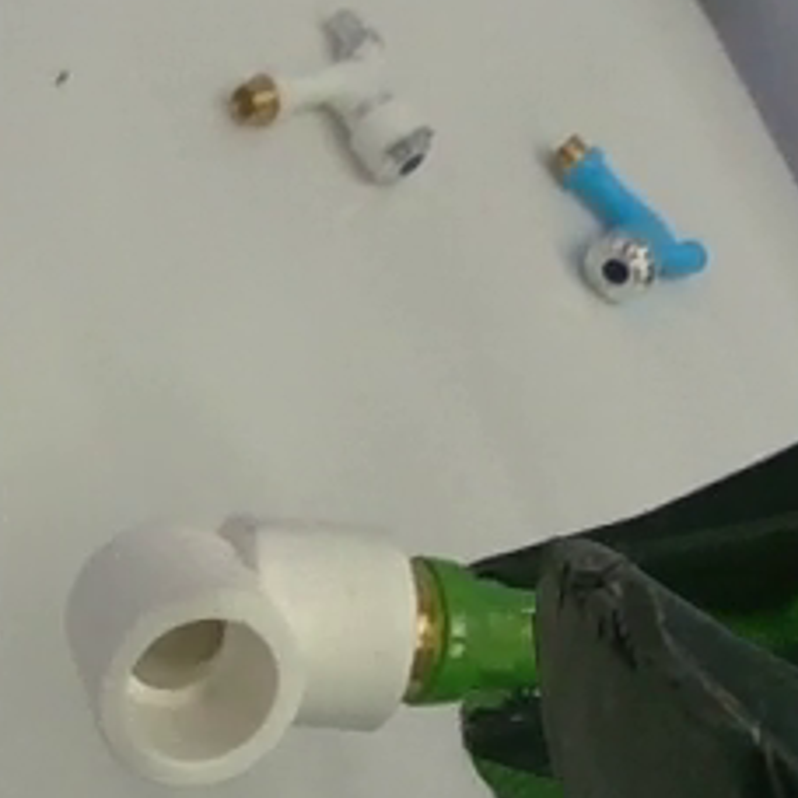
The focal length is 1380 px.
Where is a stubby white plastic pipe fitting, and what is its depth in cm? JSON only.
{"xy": [239, 631], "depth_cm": 21.7}
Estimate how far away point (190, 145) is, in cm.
66.7
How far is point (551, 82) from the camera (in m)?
0.833
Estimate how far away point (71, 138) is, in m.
0.634
